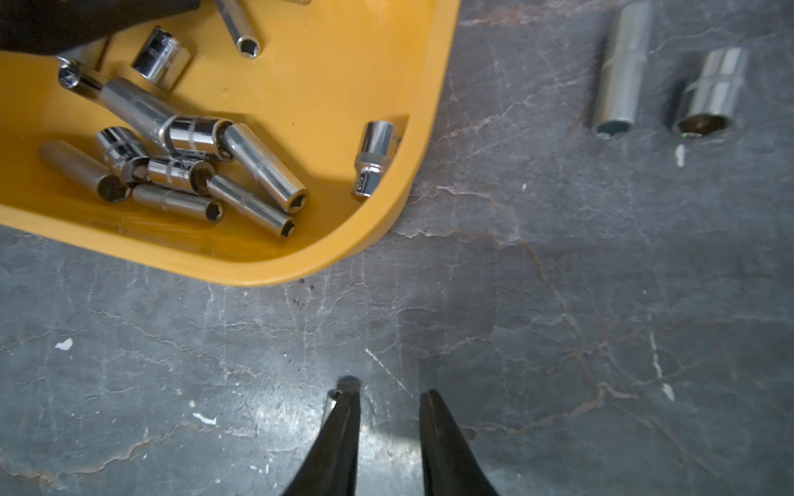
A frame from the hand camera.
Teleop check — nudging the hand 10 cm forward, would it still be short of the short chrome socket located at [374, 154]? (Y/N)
N
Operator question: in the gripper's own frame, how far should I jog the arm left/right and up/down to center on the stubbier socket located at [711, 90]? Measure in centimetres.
Right: 12.1 cm, up: 9.0 cm
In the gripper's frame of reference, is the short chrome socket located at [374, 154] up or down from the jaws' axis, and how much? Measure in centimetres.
Up: 6.9 cm
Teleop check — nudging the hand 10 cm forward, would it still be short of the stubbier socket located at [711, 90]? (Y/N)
N
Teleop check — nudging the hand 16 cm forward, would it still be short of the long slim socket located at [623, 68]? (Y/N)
N
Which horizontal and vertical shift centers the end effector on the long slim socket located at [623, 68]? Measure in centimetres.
Right: 9.4 cm, up: 9.8 cm
